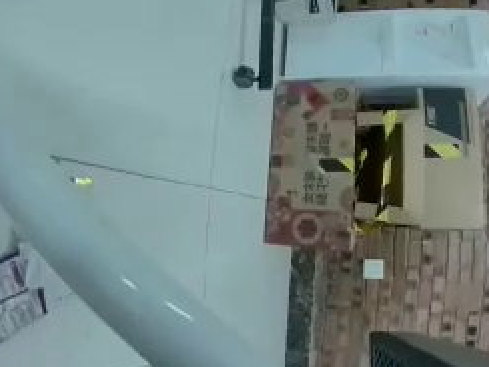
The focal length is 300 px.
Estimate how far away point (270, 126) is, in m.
1.060
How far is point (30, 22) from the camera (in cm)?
26.1
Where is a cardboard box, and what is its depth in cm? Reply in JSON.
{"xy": [312, 134], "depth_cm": 104.2}
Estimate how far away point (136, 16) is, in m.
0.429
